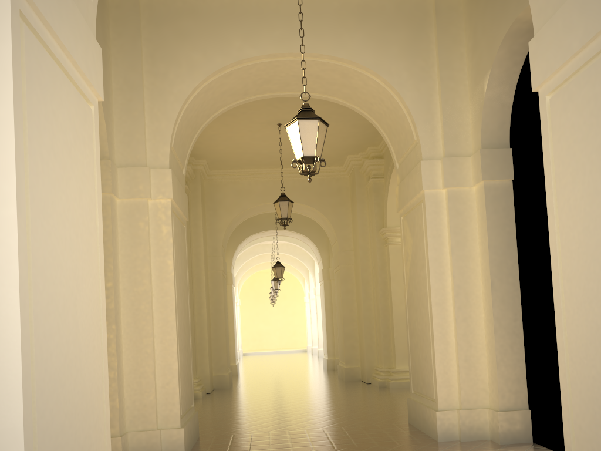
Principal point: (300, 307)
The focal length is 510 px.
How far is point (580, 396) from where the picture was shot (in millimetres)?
3935

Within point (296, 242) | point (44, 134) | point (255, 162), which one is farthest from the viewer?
point (296, 242)

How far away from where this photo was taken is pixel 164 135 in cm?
718

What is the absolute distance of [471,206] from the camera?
7.32 metres

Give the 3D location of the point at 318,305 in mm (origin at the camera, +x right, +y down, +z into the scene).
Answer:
(1056, -108, 29372)

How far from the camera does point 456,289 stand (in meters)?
7.25

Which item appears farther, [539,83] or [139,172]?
[139,172]

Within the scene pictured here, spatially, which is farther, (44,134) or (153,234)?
(153,234)

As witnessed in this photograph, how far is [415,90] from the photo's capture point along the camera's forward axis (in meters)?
7.45

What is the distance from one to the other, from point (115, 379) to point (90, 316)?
10.6 feet

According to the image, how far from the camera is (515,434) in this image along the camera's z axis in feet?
22.5

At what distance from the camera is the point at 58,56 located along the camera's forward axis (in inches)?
129

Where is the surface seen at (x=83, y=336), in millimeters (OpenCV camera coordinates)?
(-1463, 193, 3458)

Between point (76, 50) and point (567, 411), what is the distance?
14.8 ft

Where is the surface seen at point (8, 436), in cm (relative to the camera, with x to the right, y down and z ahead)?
(-145, 64, 256)

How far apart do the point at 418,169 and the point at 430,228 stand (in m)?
0.91

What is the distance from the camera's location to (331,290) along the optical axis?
20343mm

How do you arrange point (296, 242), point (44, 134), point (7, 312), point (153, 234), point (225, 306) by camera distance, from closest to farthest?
point (7, 312) → point (44, 134) → point (153, 234) → point (225, 306) → point (296, 242)

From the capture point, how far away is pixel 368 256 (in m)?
14.9

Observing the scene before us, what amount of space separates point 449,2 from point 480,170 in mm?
2590

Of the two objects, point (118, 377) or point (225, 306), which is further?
point (225, 306)

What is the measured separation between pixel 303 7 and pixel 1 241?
6.42 meters

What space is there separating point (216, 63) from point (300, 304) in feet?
116
